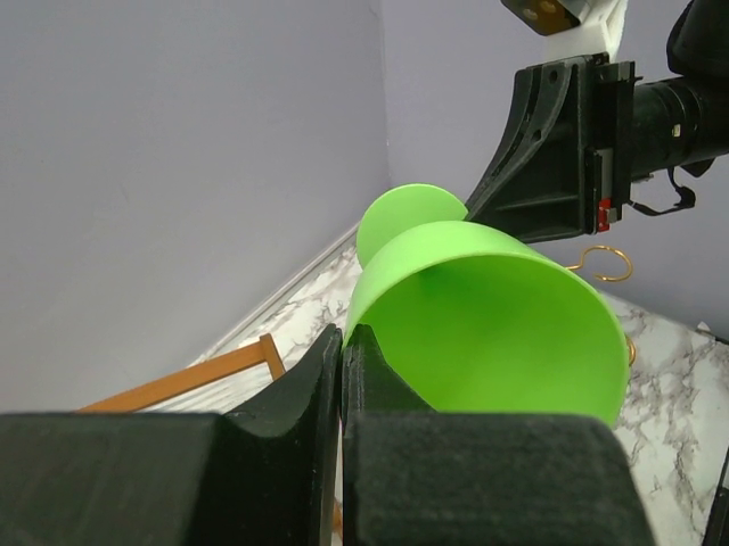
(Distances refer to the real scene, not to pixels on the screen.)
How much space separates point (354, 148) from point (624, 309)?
1.918ft

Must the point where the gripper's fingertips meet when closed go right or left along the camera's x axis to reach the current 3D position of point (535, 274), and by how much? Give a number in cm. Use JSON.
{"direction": "right", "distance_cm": 6.5}

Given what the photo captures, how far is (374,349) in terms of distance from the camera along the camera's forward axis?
0.384 ft

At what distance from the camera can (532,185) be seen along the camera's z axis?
0.265 m

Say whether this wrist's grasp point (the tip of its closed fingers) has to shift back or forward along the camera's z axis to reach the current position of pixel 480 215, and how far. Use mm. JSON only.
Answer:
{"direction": "forward", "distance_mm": 120}

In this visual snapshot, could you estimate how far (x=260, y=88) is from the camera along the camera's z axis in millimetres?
663

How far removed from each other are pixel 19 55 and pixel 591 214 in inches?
20.98

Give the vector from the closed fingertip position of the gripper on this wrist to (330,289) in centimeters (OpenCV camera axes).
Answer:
(-6.6, 0.2, 72.0)

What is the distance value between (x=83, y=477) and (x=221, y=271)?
2.493 feet

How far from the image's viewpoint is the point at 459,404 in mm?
179

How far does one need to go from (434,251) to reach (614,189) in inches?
7.11

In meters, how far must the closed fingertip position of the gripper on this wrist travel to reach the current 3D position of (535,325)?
0.069

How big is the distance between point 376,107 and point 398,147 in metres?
0.105

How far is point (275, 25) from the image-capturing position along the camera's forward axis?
0.637m

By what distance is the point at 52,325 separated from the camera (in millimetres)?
566

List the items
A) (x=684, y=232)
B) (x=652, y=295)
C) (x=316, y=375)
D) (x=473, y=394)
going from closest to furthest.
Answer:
(x=316, y=375)
(x=473, y=394)
(x=684, y=232)
(x=652, y=295)

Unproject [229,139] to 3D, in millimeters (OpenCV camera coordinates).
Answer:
(-206, -207, 657)

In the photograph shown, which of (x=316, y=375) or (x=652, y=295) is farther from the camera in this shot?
(x=652, y=295)

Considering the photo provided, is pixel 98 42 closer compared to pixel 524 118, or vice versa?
pixel 524 118

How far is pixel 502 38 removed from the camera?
0.689 m

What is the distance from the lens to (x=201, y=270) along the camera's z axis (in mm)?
718

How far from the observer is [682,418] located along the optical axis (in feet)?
2.089

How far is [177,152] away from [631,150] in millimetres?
549

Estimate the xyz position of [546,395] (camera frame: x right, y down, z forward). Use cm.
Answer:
(6.1, 4.0, 15.4)

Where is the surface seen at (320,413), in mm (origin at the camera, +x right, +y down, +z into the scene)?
(-8, 23, 76)

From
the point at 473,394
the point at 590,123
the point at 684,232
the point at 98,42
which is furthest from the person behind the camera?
the point at 684,232

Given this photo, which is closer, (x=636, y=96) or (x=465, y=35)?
(x=636, y=96)
